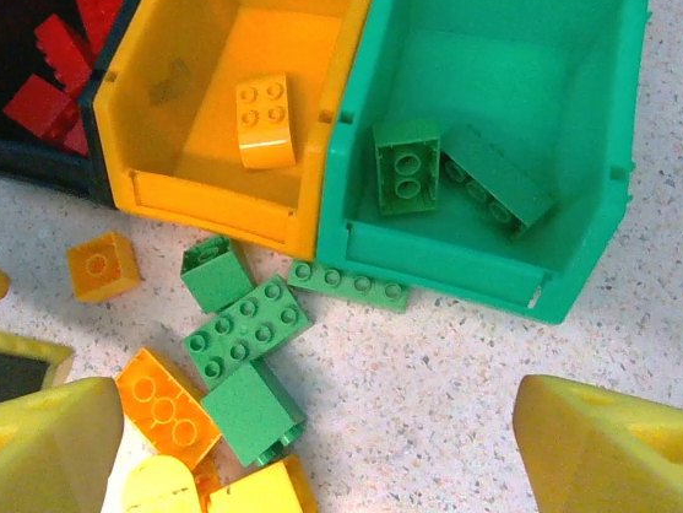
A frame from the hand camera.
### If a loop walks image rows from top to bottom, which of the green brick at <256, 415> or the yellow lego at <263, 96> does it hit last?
The green brick

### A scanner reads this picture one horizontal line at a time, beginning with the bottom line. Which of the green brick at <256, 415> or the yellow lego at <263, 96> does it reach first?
The green brick

